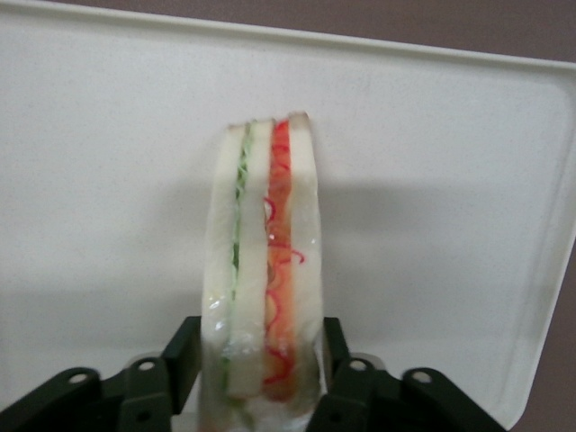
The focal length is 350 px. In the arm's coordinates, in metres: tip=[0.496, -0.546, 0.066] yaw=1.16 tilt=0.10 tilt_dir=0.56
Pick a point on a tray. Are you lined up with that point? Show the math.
Tray: pixel (446, 162)
Where the gripper would land: (264, 332)
Offset right in the image ~ 0.114 m
Offset up in the image ~ 0.074 m
Image right, in the arm's axes = (cos(yaw), sin(yaw)) = (cos(1.16), sin(1.16)) = (0.399, 0.917)
Image up, in the arm's axes = (-sin(yaw), cos(yaw)) = (-0.917, 0.399)
Move = offset right * image right + offset up * image up = 0.114 * (0.399, 0.917) + 0.074 * (-0.917, 0.399) = (-0.022, 0.134) m
New position = tip + move = (0.496, -0.546) + (-0.022, 0.134) = (0.474, -0.412) m
Length of the move = sqrt((-0.022)**2 + 0.134**2) = 0.136 m
Lined up (within 0.02 m)? 0.136 >= 0.02, so no
